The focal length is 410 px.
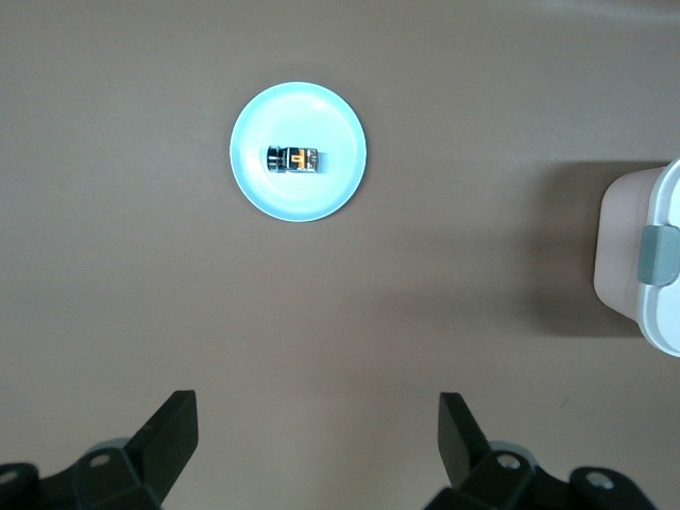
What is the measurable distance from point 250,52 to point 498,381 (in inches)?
23.59

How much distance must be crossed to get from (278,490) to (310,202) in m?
0.461

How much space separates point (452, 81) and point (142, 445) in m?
0.575

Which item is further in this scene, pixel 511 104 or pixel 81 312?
pixel 81 312

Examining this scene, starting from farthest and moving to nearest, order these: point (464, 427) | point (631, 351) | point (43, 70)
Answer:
point (631, 351)
point (43, 70)
point (464, 427)

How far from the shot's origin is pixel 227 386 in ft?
2.062

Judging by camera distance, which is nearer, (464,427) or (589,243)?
(464,427)

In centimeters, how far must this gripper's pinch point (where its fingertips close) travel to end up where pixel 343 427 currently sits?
51.6

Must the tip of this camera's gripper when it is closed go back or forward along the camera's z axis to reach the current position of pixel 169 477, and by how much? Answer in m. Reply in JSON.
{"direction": "back", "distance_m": 0.036}

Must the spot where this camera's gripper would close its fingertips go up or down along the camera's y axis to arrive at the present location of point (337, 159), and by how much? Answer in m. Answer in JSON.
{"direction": "up", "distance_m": 0.201}

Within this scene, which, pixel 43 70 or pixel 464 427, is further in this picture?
pixel 43 70

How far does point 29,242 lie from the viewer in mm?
594

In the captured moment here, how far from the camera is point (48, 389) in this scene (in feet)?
2.061

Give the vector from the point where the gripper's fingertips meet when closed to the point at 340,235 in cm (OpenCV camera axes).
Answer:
(0.6, -9.7, 43.0)

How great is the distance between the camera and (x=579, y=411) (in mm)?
637

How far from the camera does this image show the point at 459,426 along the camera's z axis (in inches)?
4.93

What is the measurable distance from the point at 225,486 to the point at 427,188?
561mm

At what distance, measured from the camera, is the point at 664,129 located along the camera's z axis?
22.58 inches

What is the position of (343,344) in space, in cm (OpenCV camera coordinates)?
(0.0, 12.8, 61.9)

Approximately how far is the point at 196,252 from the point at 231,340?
141 mm

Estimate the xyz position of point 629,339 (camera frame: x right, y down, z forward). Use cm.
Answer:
(43.5, 12.1, 62.0)

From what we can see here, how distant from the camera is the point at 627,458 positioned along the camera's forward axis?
25.58 inches

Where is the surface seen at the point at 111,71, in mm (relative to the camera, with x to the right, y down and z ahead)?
(-318, -257, 559)

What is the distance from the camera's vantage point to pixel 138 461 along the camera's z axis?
112 mm

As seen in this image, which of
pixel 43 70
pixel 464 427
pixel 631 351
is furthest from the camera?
pixel 631 351

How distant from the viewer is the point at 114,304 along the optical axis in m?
0.608

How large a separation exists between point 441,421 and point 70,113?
0.646 m
